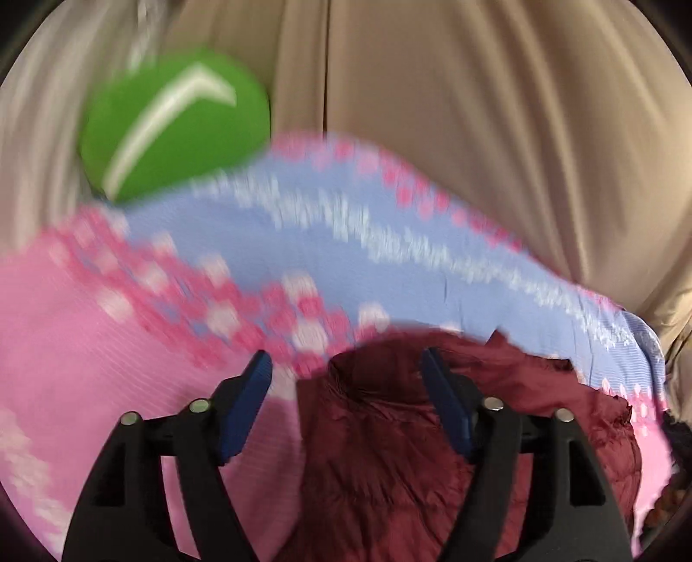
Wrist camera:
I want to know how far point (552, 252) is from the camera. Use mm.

435 mm

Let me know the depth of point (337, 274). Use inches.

12.7 in

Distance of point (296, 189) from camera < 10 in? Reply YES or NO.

NO

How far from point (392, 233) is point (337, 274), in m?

0.130 m

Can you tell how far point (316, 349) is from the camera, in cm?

24.4 cm

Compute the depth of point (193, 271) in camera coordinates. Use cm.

27.0 cm

